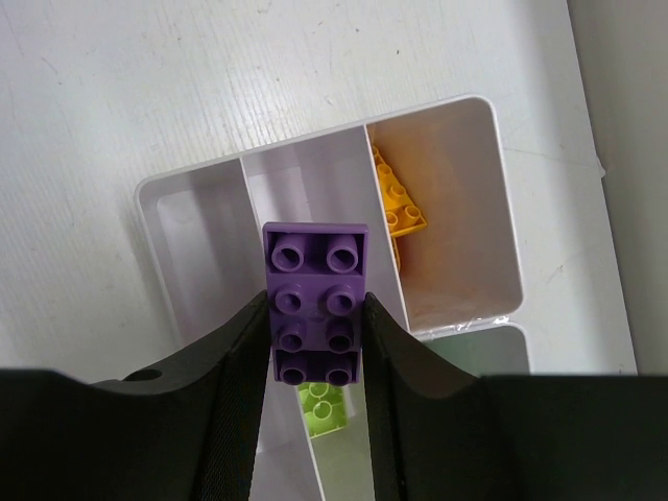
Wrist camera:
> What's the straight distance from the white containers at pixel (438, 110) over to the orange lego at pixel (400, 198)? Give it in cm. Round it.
~7 centimetres
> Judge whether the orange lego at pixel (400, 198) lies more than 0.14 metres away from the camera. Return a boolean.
True
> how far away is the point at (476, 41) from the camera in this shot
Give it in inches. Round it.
~12 inches
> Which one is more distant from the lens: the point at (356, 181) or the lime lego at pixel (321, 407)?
The lime lego at pixel (321, 407)
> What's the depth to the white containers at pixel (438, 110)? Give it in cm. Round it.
~17 centimetres
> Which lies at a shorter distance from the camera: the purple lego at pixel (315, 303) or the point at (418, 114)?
The purple lego at pixel (315, 303)
